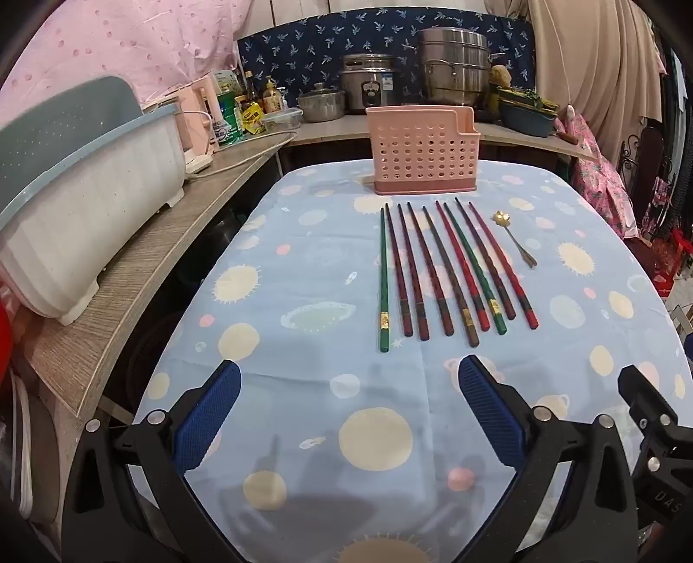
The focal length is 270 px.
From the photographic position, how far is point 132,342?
0.471 meters

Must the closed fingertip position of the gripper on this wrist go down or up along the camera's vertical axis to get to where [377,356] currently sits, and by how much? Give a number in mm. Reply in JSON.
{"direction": "down", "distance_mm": 30}

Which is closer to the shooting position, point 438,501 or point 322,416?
point 438,501

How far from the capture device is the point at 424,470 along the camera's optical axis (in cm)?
14.5

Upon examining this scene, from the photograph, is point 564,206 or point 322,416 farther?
point 564,206

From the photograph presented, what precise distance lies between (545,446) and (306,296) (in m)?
0.258

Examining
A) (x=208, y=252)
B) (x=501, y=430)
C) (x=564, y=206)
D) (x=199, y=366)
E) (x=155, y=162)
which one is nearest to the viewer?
(x=501, y=430)

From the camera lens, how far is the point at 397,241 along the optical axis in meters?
0.330

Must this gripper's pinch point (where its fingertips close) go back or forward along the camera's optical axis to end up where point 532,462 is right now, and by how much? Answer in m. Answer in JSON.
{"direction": "back", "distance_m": 0.087}

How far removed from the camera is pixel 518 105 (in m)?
0.603

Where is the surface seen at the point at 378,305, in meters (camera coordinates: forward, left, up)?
(0.261, -0.030, -0.025)

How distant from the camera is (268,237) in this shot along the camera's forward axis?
1.240ft

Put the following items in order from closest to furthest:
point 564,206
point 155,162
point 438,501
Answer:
1. point 438,501
2. point 155,162
3. point 564,206

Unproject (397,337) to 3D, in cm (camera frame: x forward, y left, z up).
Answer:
(23.2, -4.5, -5.0)

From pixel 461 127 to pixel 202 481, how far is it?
591 millimetres

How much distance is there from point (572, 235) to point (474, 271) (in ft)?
0.696

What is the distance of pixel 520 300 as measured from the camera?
0.233 metres

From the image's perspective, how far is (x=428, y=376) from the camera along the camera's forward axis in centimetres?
19.9

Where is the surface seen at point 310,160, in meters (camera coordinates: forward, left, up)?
(0.821, 0.123, 0.401)

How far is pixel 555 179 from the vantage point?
1.458 feet

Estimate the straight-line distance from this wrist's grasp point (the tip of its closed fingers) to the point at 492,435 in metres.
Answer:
0.080

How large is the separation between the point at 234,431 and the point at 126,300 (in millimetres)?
186

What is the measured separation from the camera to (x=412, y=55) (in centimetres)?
87.0

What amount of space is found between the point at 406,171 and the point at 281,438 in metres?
0.403

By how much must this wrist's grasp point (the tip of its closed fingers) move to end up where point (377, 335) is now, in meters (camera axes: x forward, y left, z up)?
(0.105, -0.027, -0.015)

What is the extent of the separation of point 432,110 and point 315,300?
0.320m

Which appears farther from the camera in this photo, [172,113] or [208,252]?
[208,252]
